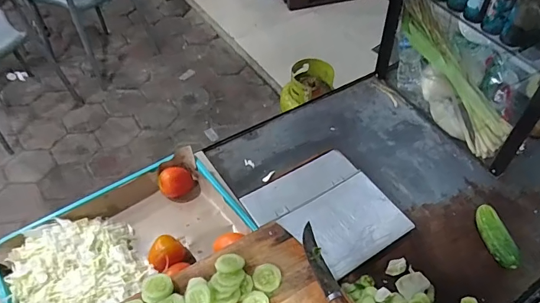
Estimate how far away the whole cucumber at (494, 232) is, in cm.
74.2
